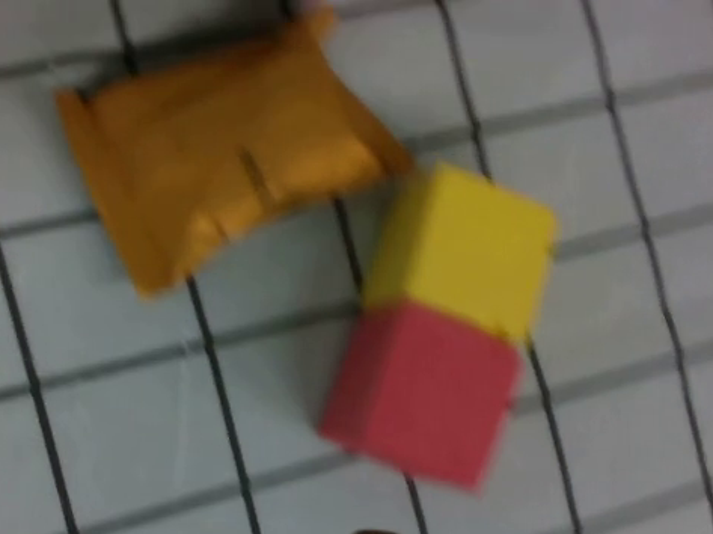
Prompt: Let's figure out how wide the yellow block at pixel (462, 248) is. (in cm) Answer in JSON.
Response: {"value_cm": 4.7}

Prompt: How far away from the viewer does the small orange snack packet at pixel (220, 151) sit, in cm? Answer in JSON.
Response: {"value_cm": 24.7}

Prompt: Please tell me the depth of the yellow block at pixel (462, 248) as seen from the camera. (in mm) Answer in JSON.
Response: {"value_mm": 240}

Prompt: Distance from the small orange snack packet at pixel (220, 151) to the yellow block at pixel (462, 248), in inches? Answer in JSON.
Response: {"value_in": 2.7}

